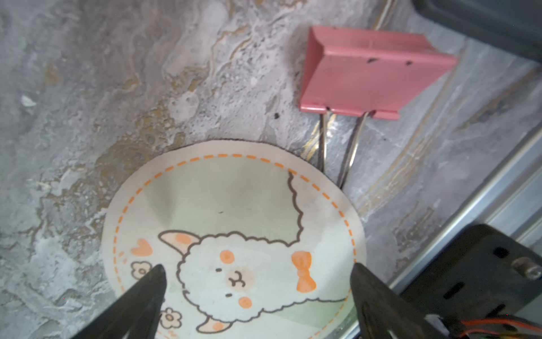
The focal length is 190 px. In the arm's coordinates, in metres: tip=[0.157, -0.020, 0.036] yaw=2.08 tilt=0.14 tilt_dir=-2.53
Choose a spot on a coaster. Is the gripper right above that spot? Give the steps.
Coaster: at (226, 211)
Where the gripper would land: (263, 236)
Offset right in the picture ≈ -0.022 m
Offset up in the picture ≈ 0.017 m
Picture right, in the arm's axes = (cos(yaw), sin(yaw)) = (cos(2.08), sin(2.08)) = (-0.487, 0.873)
Picture up, in the arm's axes = (-sin(yaw), cos(yaw)) = (-0.873, -0.487)
Move = offset right × picture right + offset up × picture up = -0.022 × (-0.487, 0.873) + 0.017 × (-0.873, -0.487) = (-0.004, -0.027) m
Target = tip + move = (0.157, -0.020) + (-0.004, -0.027) = (0.153, -0.047) m
Length of the move = √((-0.004)² + (-0.027)²) = 0.027 m
Lined up (within 0.02 m)? 0.027 ≥ 0.02, so no
